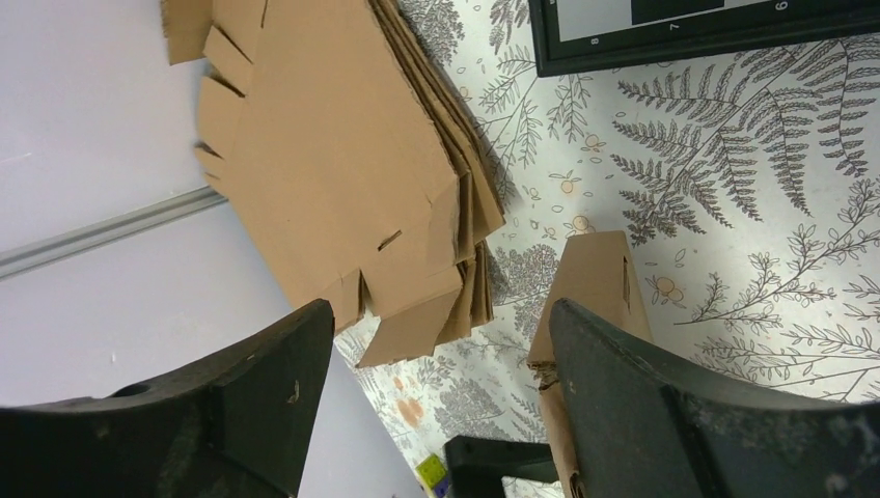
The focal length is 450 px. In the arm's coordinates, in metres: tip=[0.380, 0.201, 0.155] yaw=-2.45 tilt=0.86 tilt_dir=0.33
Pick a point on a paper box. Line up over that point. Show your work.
Paper box: at (597, 279)
Where the gripper would land: (653, 177)
Gap right in the picture ≈ 0.012 m (as if seen from straight overhead; perspective puts the point's pixel left of the landing spot)
Gap up in the picture ≈ -0.027 m
Picture right, in the arm's axes = (cos(yaw), sin(yaw)) = (cos(-2.45), sin(-2.45)) = (-0.770, -0.638)
Picture up, in the arm's axes = (-sin(yaw), cos(yaw)) = (0.638, -0.770)
Move = gap right × picture right + gap up × picture up = 0.012 × (-0.770, -0.638) + (-0.027) × (0.638, -0.770) = (-0.026, 0.013) m
Target = tip + move = (0.380, 0.201) + (-0.026, 0.013) = (0.354, 0.214) m
Distance to move = √((-0.026)² + 0.013²) = 0.029 m
Lined up before moving (within 0.02 m)? 0.029 ≥ 0.02, so no
